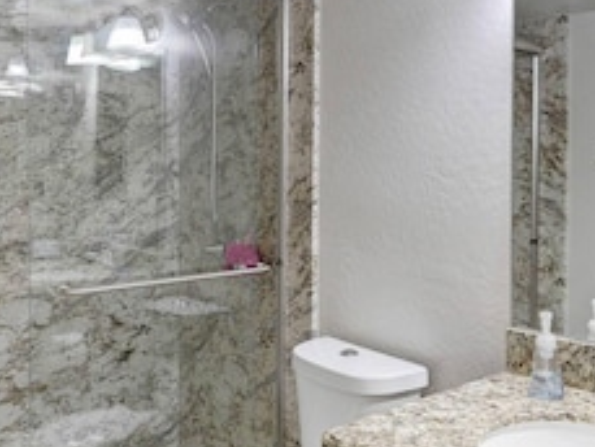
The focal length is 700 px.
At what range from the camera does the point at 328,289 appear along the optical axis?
7.81ft

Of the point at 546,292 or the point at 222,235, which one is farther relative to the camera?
the point at 222,235

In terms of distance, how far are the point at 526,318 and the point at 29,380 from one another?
1661 mm

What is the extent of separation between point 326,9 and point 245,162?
2.00 ft

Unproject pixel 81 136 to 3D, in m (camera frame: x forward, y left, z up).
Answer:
(2.42, 0.65, 0.29)

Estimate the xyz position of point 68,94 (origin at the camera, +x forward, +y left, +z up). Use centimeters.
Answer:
(238, 68, 41)

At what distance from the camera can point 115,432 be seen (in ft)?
8.67

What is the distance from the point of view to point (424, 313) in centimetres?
198

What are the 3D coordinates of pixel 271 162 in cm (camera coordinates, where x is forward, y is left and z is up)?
(256, 7, 22)

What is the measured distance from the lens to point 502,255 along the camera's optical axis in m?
1.75

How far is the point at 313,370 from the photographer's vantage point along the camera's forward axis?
2073 mm

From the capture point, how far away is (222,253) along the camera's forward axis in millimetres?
2558

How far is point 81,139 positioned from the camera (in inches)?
95.4

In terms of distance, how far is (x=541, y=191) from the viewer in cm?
165

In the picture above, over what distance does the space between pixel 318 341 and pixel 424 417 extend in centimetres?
84

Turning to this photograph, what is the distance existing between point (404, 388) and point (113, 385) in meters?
1.16

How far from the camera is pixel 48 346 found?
8.16 feet

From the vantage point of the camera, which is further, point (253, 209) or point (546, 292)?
point (253, 209)

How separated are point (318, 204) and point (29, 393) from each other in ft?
3.60

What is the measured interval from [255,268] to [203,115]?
0.56 meters
